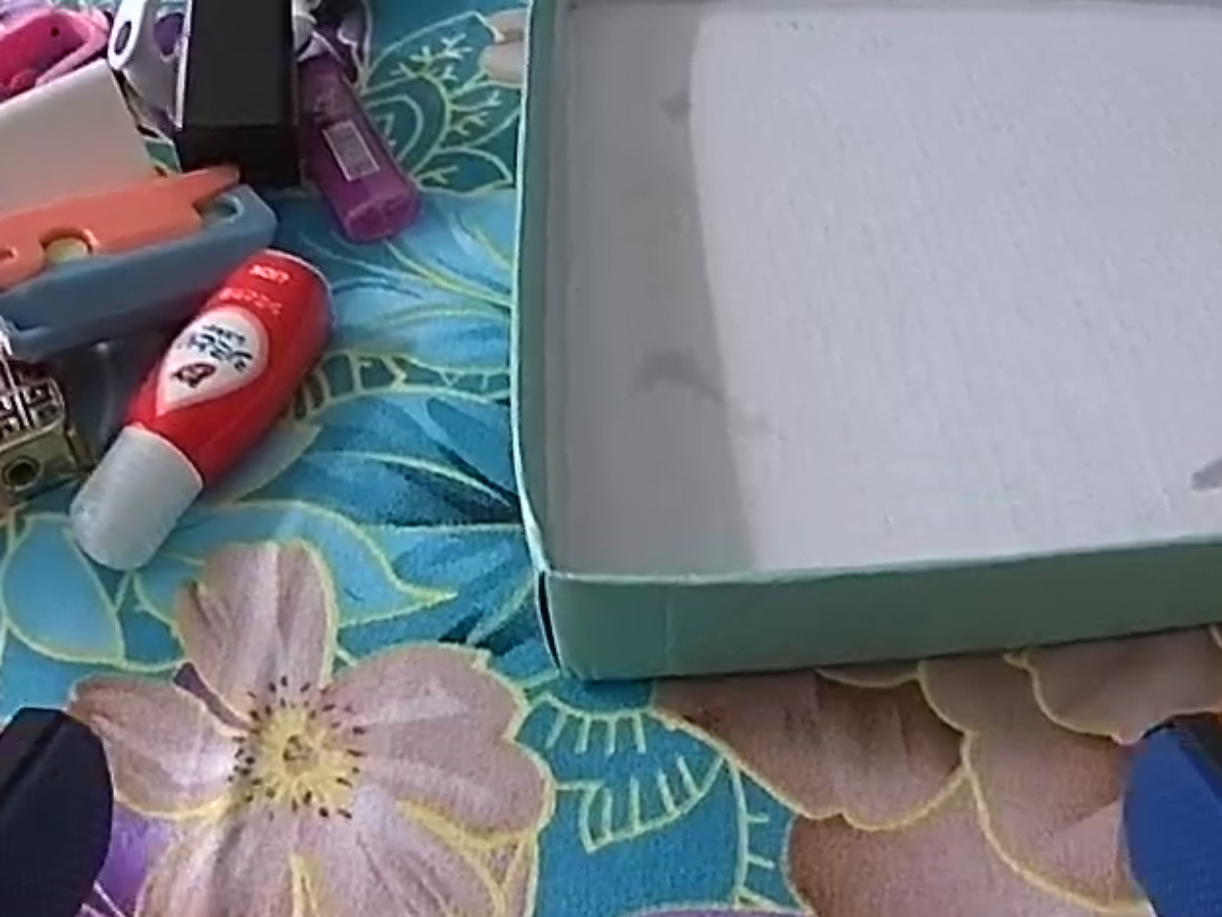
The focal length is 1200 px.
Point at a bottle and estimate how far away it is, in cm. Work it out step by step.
Position in the image: (249, 343)
Edges: (149, 372), (246, 450)
Span in the image = sqrt((246 - 149)**2 + (450 - 372)**2) = 124 px
Actual span ~ 2.5 cm
Depth = focal length * actual span / span in the image = 1200 * 2.5 / 124 = 24.2 cm
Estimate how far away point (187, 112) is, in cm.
26.5
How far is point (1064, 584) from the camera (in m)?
0.18
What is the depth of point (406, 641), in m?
0.20
